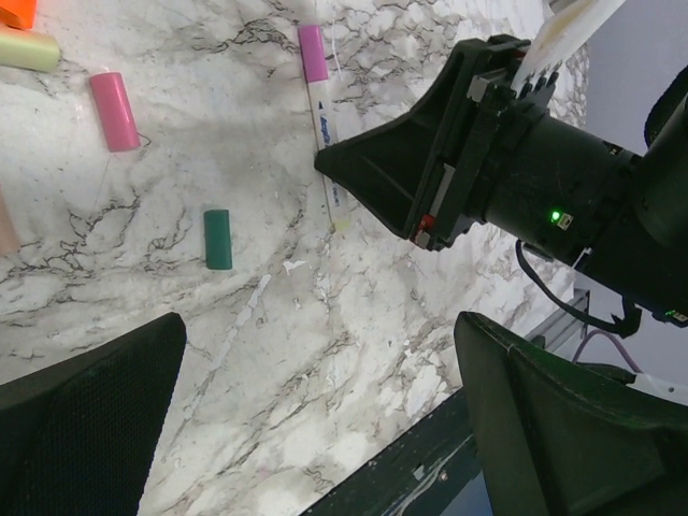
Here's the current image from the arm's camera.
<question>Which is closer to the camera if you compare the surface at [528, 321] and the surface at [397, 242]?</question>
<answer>the surface at [397, 242]</answer>
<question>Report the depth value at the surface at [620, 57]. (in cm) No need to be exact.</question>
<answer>approx. 70 cm</answer>
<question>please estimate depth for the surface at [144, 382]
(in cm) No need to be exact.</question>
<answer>approx. 12 cm</answer>
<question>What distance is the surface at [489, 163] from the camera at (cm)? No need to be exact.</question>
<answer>approx. 21 cm</answer>
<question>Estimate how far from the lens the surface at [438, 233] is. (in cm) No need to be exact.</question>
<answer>approx. 23 cm</answer>
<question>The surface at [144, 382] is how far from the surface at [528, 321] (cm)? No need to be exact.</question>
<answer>approx. 59 cm</answer>
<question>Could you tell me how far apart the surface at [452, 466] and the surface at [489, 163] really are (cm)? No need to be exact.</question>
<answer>approx. 39 cm</answer>
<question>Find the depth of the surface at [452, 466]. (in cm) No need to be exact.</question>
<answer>approx. 49 cm</answer>
